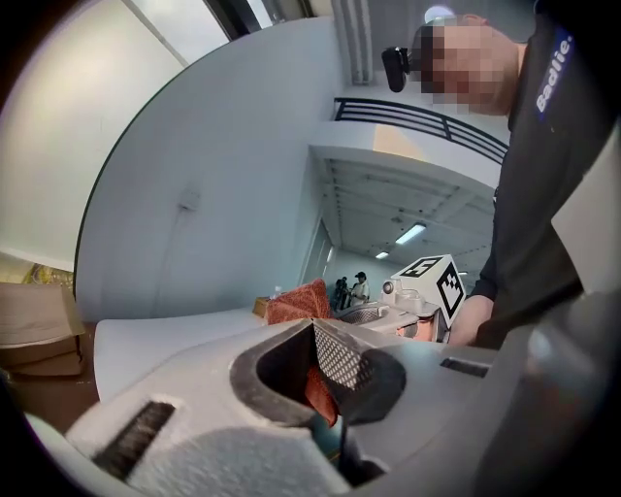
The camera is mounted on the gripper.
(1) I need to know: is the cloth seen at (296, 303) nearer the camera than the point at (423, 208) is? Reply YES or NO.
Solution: YES
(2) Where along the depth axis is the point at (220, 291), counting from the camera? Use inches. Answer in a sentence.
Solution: The estimated depth of the point at (220, 291) from the camera is 31.0 in.
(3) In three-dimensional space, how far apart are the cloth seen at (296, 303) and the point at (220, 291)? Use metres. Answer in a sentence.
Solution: The 3D distance between the cloth seen at (296, 303) and the point at (220, 291) comes to 0.857 m.
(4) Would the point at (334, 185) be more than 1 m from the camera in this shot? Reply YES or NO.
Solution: YES
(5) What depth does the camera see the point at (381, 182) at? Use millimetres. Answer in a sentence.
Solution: The depth of the point at (381, 182) is 1886 mm.
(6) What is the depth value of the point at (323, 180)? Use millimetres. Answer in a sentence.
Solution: In camera coordinates, the point at (323, 180) has a depth of 2017 mm.
